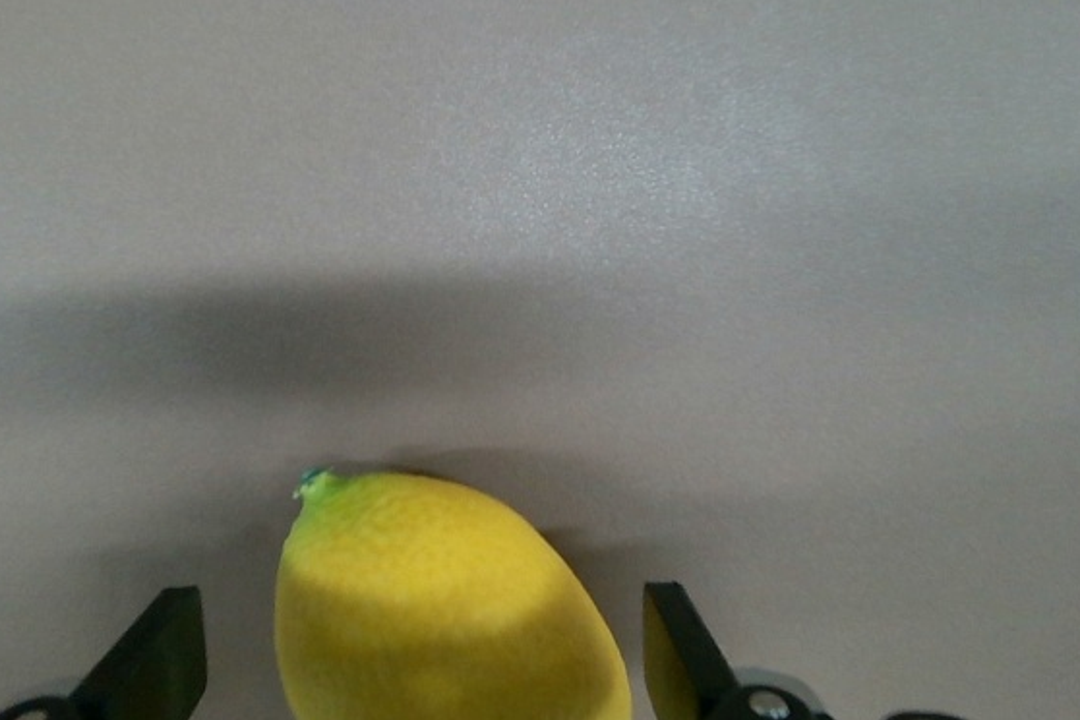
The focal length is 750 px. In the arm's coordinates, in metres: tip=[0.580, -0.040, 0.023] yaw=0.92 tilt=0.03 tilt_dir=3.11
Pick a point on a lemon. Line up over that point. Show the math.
Lemon: pixel (451, 659)
Where the gripper would land: (425, 596)
Offset right in the picture ~ 0.006 m
Offset up in the picture ~ 0.000 m
Picture right, in the arm's axes = (cos(yaw), sin(yaw)) = (cos(0.92), sin(0.92)) = (0.606, 0.796)
Picture up, in the arm's axes = (-sin(yaw), cos(yaw)) = (-0.796, 0.606)
Move = offset right * picture right + offset up * picture up = 0.006 * (0.606, 0.796) + 0.000 * (-0.796, 0.606) = (0.004, 0.005) m
New position = tip + move = (0.580, -0.040) + (0.004, 0.005) = (0.584, -0.035) m
Length of the move = sqrt(0.004**2 + 0.005**2) = 0.006 m
Lined up already (within 0.02 m)? 0.006 < 0.02, so yes
